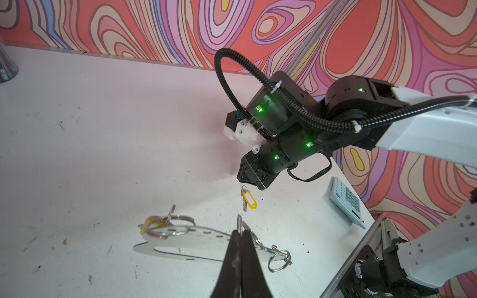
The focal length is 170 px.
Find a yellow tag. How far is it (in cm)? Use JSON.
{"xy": [246, 194], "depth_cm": 42.6}
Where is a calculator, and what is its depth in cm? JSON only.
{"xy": [341, 197], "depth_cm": 56.2}
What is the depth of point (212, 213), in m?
0.36
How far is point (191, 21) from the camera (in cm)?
51.4
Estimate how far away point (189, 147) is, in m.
0.42
